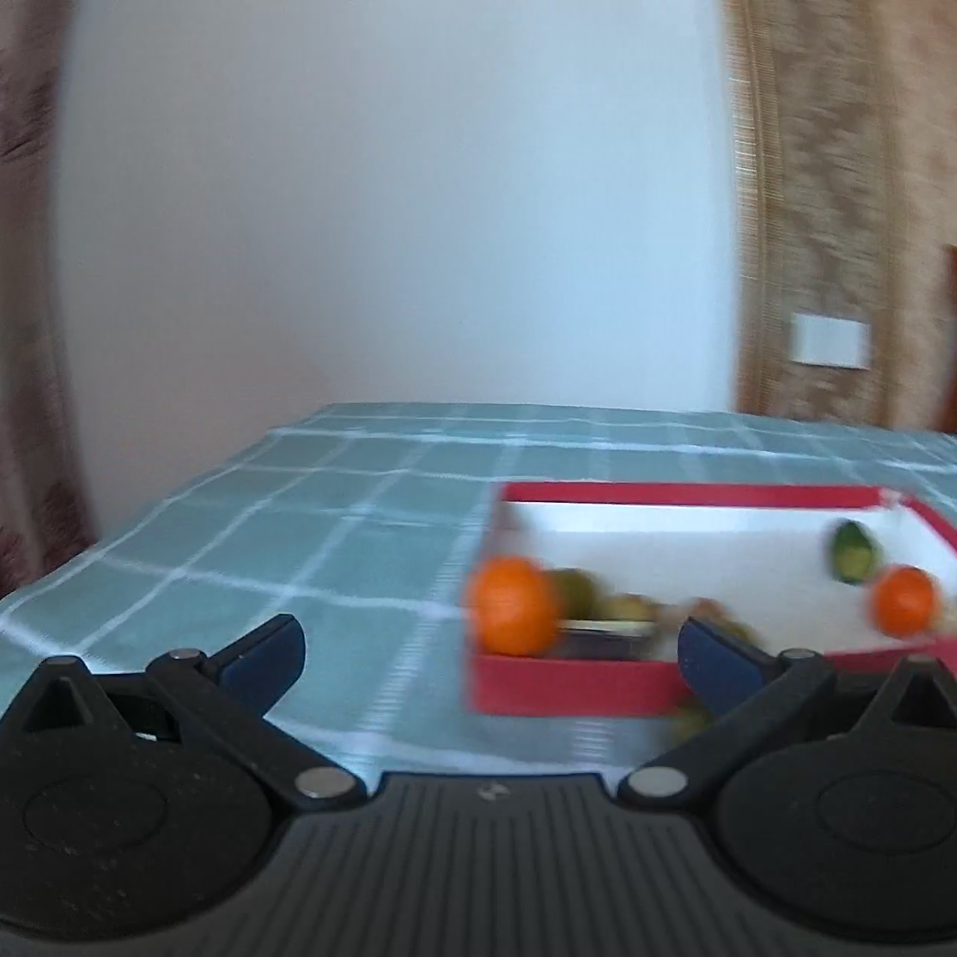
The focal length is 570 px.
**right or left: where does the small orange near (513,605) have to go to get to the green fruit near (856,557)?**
Right

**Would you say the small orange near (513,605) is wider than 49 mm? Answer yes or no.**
No

